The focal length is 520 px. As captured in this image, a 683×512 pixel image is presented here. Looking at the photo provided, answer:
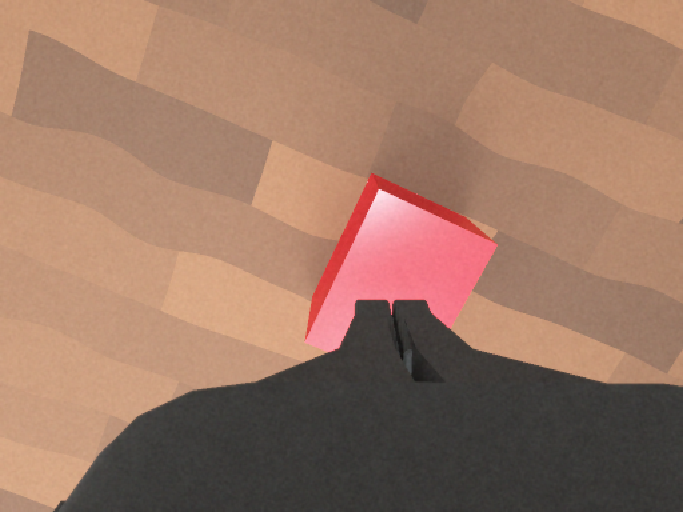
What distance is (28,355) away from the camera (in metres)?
0.19

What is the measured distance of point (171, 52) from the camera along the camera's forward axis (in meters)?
0.17

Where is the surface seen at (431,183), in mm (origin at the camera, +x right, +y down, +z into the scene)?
(31, -25, 177)

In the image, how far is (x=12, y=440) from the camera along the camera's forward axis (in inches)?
8.04

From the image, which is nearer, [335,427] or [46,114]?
[335,427]

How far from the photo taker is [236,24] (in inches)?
6.43

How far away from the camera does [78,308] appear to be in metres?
0.19

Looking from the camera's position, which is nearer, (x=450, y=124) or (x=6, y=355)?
(x=450, y=124)

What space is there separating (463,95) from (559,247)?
0.208ft

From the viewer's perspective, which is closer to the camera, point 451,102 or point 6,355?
point 451,102

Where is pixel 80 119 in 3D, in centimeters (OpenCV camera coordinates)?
(-8.6, -4.5, 17.1)

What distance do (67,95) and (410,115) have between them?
113 millimetres

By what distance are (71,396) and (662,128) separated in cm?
23.3

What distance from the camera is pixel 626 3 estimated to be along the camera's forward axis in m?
0.16

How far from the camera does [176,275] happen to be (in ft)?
0.61

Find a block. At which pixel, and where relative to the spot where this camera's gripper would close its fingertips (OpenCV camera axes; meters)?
(396, 260), offset (0.004, -0.017, 0.019)

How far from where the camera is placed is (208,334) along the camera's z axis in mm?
192

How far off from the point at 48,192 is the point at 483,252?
146mm
